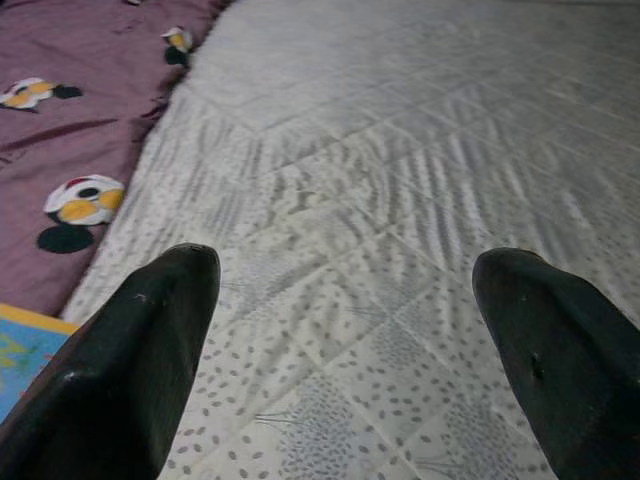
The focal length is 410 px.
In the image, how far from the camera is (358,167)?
2.030 feet

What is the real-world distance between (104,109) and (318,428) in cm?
60.1

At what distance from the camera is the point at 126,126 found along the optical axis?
622 mm

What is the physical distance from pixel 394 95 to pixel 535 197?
33.0cm

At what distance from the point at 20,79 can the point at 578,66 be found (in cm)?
112.9

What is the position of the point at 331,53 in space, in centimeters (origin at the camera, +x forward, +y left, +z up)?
(88.5, -1.8, 41.3)

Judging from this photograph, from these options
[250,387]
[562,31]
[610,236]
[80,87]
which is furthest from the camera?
[562,31]

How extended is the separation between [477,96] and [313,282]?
1.825 feet

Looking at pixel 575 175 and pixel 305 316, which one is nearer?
pixel 305 316

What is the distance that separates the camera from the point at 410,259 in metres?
0.500

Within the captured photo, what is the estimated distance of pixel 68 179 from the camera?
546 mm

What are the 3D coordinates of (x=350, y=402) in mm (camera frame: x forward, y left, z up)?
(380, -26, -149)

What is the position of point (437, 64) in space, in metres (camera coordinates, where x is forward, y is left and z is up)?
(0.872, -0.247, 0.384)

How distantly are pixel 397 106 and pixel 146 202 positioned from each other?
46.6 cm

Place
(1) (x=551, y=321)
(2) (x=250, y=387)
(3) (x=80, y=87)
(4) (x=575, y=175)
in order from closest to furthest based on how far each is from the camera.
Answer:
(1) (x=551, y=321)
(2) (x=250, y=387)
(4) (x=575, y=175)
(3) (x=80, y=87)

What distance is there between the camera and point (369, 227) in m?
0.533

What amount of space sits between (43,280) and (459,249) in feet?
1.577

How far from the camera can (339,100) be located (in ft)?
2.460

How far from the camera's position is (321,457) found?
34.7 cm

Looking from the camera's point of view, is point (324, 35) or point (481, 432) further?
point (324, 35)

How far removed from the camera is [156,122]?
681 mm

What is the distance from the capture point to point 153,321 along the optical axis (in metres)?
0.065

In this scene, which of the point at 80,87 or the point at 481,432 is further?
the point at 80,87
